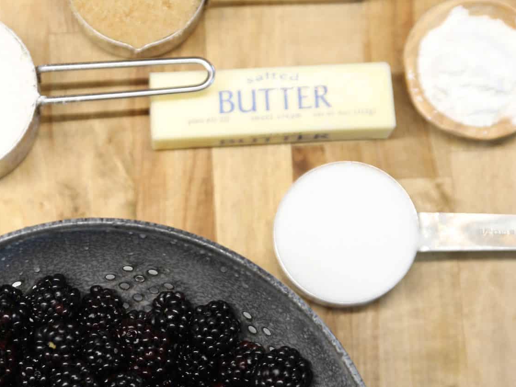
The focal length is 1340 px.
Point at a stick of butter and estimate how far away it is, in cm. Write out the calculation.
Pixel: (274, 105)
Edge pixels: (150, 115), (392, 98)
Span in the image = √((392 - 150)² + (115 - 98)²) = 243 px
True span ≈ 11.8 cm
Depth = focal length × true span / span in the image = 1340 × 11.8 / 243 = 65.1 cm
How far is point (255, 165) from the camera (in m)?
0.665
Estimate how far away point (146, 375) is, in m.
0.575
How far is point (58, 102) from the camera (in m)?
0.643
